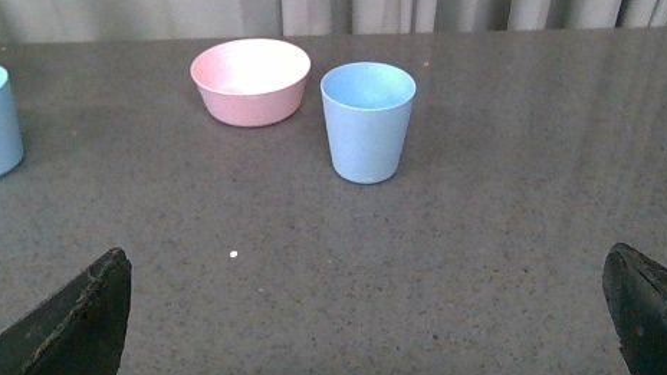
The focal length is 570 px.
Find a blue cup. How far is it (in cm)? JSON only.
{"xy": [367, 96], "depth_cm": 50.8}
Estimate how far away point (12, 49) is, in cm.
71.7
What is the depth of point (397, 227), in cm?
44.4
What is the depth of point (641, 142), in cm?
53.9
